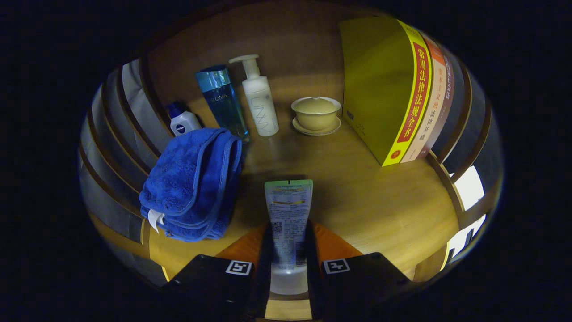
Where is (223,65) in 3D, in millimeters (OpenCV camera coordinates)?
(-105, -183, 158)

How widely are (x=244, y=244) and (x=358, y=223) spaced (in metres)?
0.125

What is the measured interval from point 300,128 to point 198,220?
0.234 meters

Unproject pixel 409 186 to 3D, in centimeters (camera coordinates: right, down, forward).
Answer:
(17.7, 3.4, 16.2)

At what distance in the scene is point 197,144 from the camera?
153mm

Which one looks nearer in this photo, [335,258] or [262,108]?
[335,258]

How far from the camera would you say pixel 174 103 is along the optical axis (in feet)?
0.640

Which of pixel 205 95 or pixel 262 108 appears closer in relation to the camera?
pixel 205 95

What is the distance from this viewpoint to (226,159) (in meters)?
0.155

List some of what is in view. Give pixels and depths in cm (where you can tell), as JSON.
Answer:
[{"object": "saucer", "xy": [317, 132], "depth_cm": 25.2}, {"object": "white squeeze tube", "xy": [288, 210]}, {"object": "tall blue bottle", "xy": [221, 101], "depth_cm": 19.4}, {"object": "white pump bottle", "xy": [259, 98], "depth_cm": 21.9}, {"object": "folded blue towel", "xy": [191, 183], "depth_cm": 13.1}, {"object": "wooden countertop", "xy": [366, 197], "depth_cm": 16.6}]

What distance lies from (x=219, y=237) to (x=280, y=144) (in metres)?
0.196

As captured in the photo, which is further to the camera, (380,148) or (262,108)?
(262,108)

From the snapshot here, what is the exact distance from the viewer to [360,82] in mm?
176

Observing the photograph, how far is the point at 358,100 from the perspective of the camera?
0.205 meters

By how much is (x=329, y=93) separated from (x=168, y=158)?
312 millimetres

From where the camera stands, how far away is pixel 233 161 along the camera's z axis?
0.580 ft

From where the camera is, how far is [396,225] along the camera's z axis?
0.131m

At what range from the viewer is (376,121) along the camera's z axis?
0.177 meters
